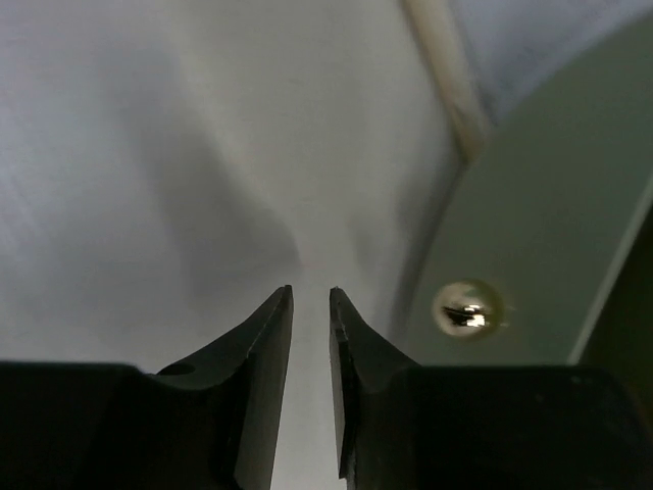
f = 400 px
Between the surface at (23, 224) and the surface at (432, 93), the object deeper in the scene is the surface at (432, 93).
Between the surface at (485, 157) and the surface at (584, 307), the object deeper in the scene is the surface at (485, 157).
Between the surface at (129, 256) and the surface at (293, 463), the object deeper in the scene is the surface at (293, 463).
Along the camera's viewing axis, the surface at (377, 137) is 16.8 cm out.
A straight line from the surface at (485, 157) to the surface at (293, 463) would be 18.4 cm long.
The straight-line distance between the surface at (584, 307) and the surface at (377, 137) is 9.9 cm.
